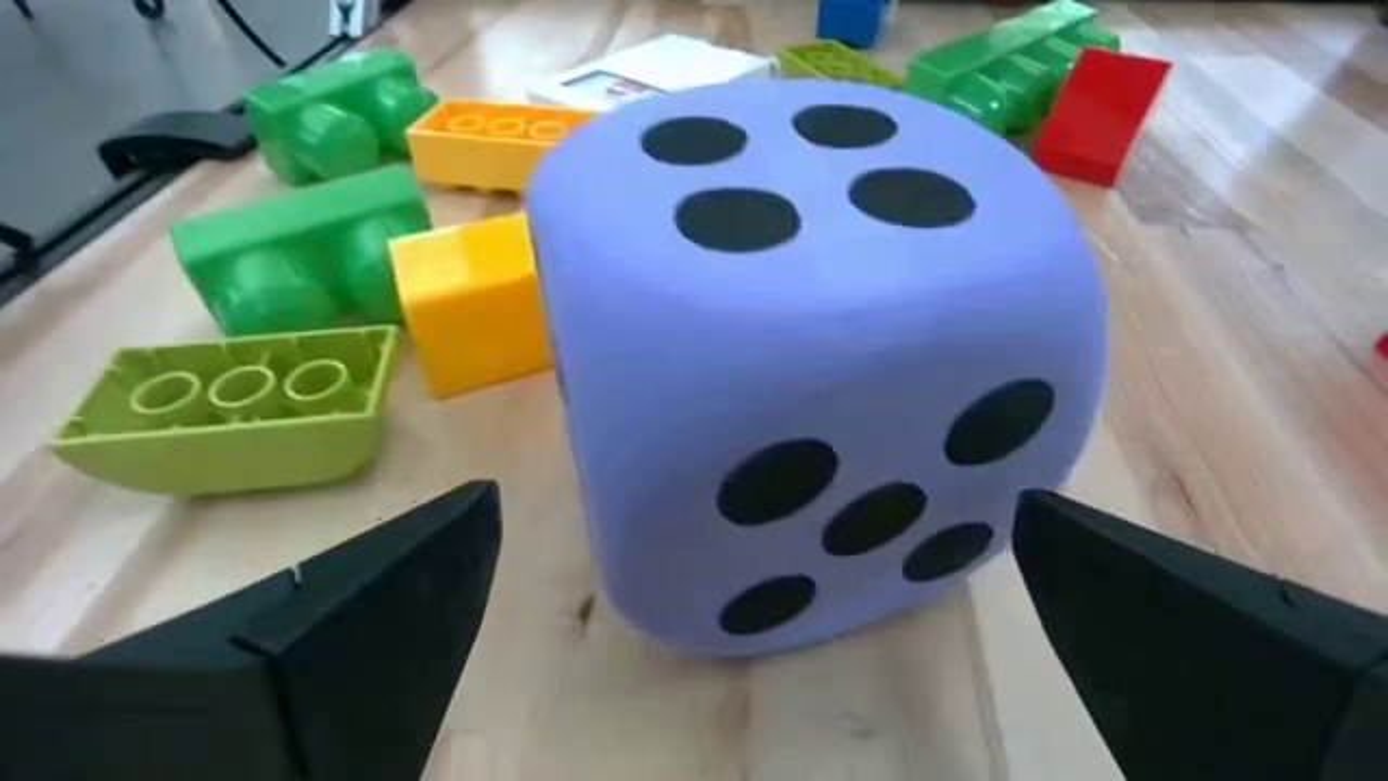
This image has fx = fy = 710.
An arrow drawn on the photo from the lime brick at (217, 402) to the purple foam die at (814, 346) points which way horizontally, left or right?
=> right
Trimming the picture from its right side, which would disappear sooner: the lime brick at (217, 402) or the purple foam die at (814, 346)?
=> the purple foam die
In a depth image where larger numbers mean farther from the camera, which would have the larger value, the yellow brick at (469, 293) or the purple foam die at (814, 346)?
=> the yellow brick
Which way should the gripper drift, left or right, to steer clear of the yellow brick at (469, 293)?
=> right
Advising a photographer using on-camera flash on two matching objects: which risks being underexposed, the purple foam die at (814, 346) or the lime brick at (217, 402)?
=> the lime brick
